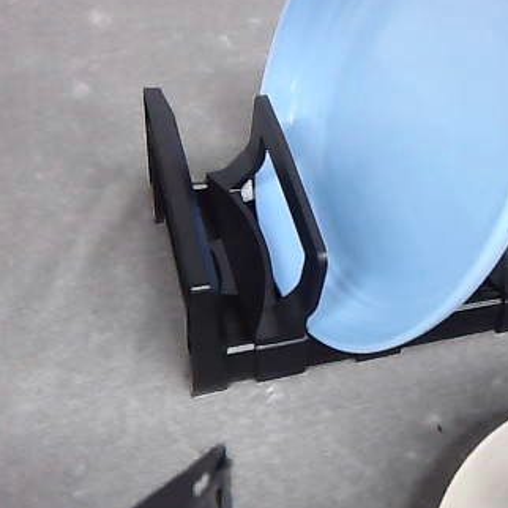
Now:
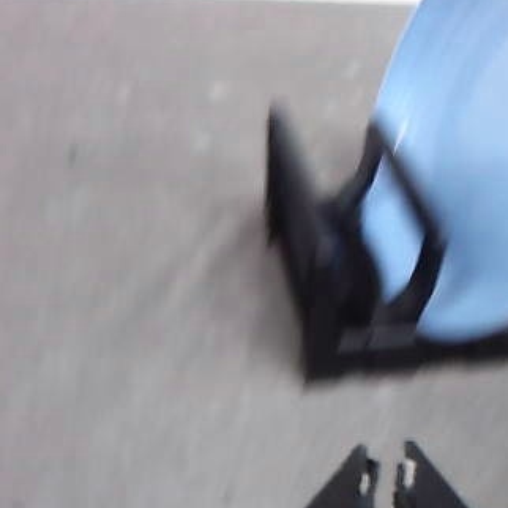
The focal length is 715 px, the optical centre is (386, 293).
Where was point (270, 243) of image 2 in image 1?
[157, 225]
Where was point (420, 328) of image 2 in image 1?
[308, 330]
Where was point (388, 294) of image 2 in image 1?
[279, 289]
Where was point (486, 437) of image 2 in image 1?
[367, 439]
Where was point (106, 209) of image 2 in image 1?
out of view
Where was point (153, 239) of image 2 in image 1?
[30, 221]
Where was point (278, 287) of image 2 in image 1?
[166, 277]
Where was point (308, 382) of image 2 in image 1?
[195, 393]
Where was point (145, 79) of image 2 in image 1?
[14, 2]
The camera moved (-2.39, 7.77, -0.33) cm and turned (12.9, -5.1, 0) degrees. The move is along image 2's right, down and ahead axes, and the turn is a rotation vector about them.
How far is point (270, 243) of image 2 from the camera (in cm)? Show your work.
Match in image 1: (157, 225)
Lens distortion: small
With the camera's turn undone = (157, 225) rotated by (-12.9, 5.1, 0) degrees = (225, 387)
Shift in y = 387 - 243 = 144 px
Pixels from centre = 387 - 293 = 94 px
Depth = (focal length * move down - pixels from centre * move ahead) / shift = (715 * 7.77 - 94 * (-0.33)) / 144 = (5555.55 - (-31.02)) / 144 = 5586.57 / 144 = 38.8 cm
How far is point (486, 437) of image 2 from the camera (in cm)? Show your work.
Match in image 1: (367, 439)
Lens distortion: small
With the camera's turn undone = (367, 439) rotated by (-12.9, 5.1, 0) degrees = (432, 618)
Shift in y = 618 - 437 = 181 px
Pixels from centre = 618 - 293 = 325 px
Depth = (focal length * move down - pixels from centre * move ahead) / shift = (715 * 7.77 - 325 * (-0.33)) / 181 = (5555.55 - (-107.25)) / 181 = 5662.8 / 181 = 31.3 cm
